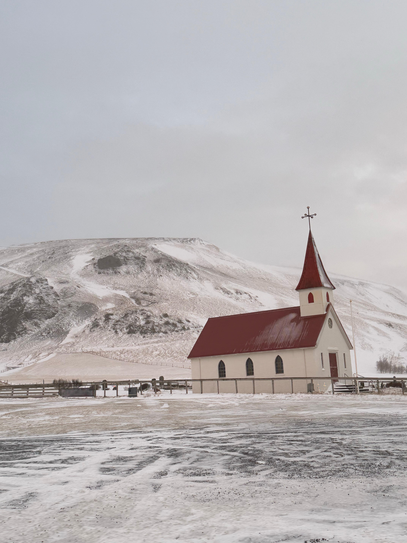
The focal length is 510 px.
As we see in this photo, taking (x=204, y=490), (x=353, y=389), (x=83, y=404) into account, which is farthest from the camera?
(x=353, y=389)

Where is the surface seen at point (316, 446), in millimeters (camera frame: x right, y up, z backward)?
(2611, -4038, -11812)

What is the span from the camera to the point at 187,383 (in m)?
59.4

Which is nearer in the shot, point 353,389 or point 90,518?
point 90,518

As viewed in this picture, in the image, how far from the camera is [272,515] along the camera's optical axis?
6484 mm

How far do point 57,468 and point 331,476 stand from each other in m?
5.23

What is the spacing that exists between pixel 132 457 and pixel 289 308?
3889cm

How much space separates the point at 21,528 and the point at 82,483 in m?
2.41

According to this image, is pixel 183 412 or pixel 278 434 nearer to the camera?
pixel 278 434

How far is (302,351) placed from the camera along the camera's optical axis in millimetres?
42062

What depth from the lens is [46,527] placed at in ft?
20.5

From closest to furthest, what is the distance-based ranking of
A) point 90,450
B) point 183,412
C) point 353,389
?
point 90,450
point 183,412
point 353,389

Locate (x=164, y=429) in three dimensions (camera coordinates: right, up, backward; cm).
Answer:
(-127, -510, -1650)

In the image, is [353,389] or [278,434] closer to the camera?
[278,434]

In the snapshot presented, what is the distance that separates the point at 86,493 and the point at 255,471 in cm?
304

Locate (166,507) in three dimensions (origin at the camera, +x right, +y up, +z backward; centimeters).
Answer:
(-51, -324, -704)

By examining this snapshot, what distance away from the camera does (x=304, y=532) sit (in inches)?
231

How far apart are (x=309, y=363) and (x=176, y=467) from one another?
33.4 meters

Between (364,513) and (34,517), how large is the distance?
4245mm

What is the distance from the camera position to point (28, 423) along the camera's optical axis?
20.3 meters

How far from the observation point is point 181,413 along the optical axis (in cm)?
2328

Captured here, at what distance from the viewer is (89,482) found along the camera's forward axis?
865 cm

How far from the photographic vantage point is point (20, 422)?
21.0 m
